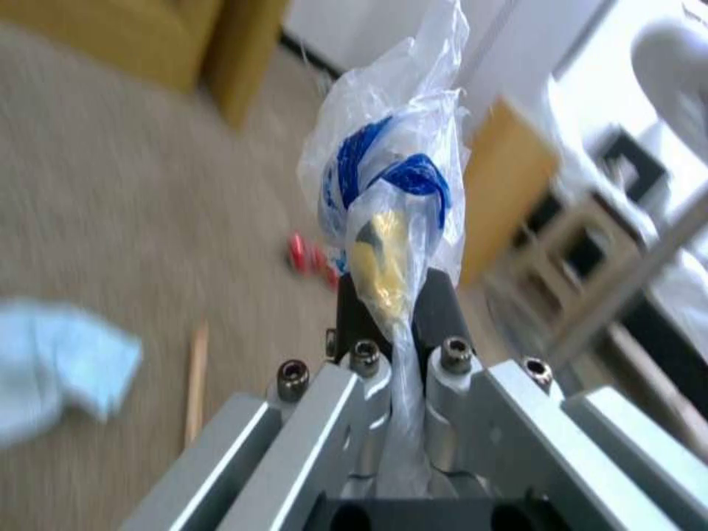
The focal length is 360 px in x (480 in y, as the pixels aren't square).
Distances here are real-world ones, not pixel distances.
- straight-line distance the point at 163,270 to the point at 546,263: 69.5 inches.
- straight-line distance the point at 257,375 to the point at 334,169: 14.9 inches.
- straight-line distance the point at 493,220 to the point at 167,184: 36.7 inches.
- far object the point at 493,220 vs the point at 163,270: The point at 493,220.
- the point at 546,263 camera distance: 69.3 inches.
- viewer distance to the point at 167,184: 21.9 inches.
- the point at 90,164 distance to camera: 18.9 inches.
- the point at 257,375 z-depth: 18.2 inches.
